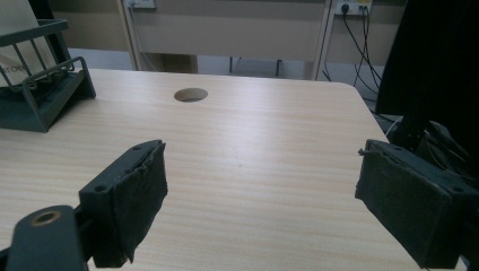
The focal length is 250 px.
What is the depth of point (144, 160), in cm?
7.9
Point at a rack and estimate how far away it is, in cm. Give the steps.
Location: (34, 101)
Edge pixels: (48, 20), (48, 130)
Span in the image = 130 - 20 = 110 px
Physical span ≈ 12.5 cm
Depth = focal length * physical span / span in the image = 250 * 12.5 / 110 = 28.4 cm
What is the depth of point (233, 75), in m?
2.22
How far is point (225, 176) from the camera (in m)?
0.22
